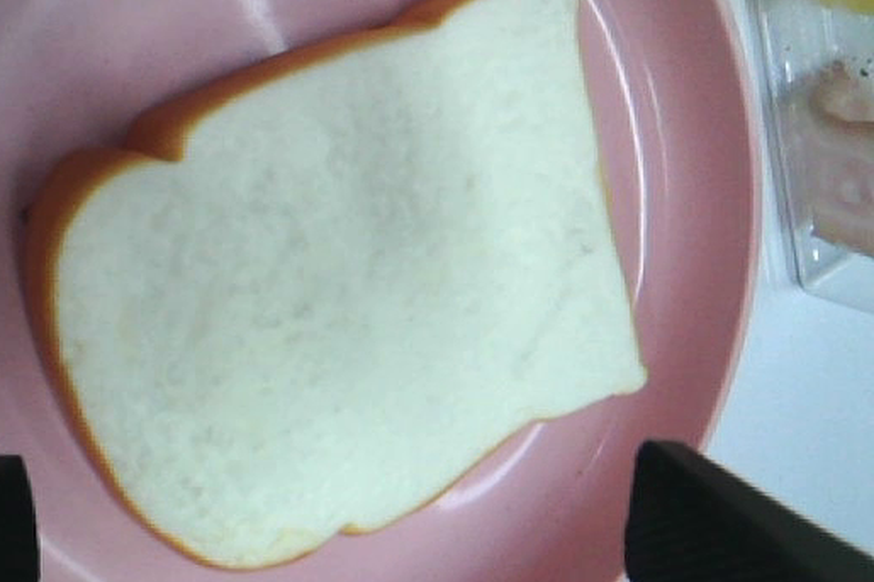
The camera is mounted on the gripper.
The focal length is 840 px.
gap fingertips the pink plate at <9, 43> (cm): 9.6
